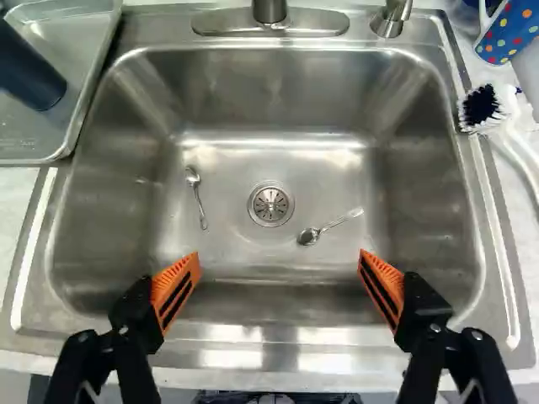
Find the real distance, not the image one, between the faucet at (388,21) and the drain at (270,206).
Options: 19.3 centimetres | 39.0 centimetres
39.0 centimetres

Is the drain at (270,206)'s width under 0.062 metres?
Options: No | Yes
No

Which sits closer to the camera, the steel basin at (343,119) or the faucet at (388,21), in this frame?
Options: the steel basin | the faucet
the faucet

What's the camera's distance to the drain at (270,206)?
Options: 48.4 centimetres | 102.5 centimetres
48.4 centimetres

